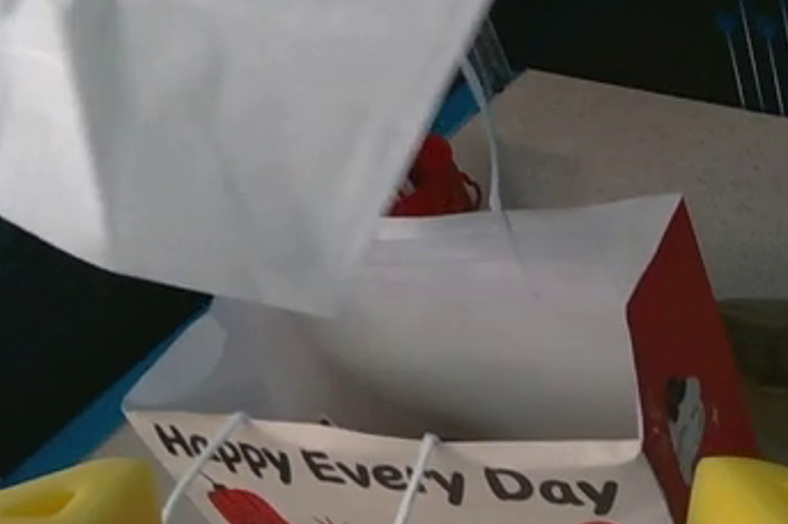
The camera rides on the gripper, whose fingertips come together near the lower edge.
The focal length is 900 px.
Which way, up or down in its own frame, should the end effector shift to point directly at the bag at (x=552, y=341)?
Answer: Go down.
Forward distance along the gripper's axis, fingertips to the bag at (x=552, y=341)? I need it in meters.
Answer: The bag at (x=552, y=341): 0.259 meters.
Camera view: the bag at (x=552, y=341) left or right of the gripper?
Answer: I'd say right.
